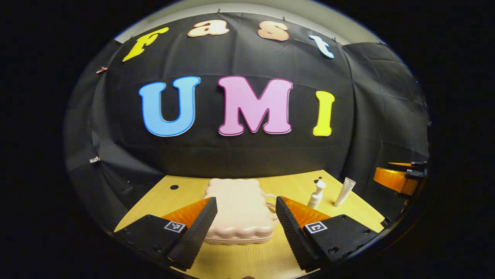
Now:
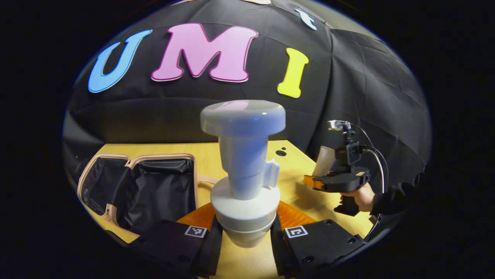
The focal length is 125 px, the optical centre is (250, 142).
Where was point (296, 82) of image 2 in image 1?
[326, 122]
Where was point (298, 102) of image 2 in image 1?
[330, 138]
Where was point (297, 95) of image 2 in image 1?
[329, 133]
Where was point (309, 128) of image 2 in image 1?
[341, 155]
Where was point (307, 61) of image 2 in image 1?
[333, 99]
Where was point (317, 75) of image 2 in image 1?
[342, 110]
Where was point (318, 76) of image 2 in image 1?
[343, 111]
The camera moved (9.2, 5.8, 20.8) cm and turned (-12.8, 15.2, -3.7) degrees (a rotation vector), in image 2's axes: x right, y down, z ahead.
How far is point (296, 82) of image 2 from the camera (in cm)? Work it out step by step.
Match in image 1: (326, 122)
Lens distortion: too large to triangulate
Estimated depth ~ 50.2 cm
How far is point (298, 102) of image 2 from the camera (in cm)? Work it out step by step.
Match in image 1: (330, 138)
Lens distortion: too large to triangulate
Estimated depth ~ 57.3 cm
